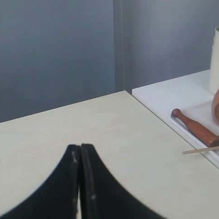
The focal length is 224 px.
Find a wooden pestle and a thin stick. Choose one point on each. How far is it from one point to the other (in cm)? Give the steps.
Wooden pestle: at (195, 126), depth ≈ 53.5 cm
Thin stick: at (207, 149), depth ≈ 48.8 cm
Offset across the image ≈ 4.1 cm
Depth offset = 53.5 - 48.8 = 4.7 cm
Total distance = √(offset across the image² + depth offset²) = √(4.1² + 4.7²) = 6.2 cm
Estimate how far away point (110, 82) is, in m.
1.099
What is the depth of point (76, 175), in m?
0.086
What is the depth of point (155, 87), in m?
0.780
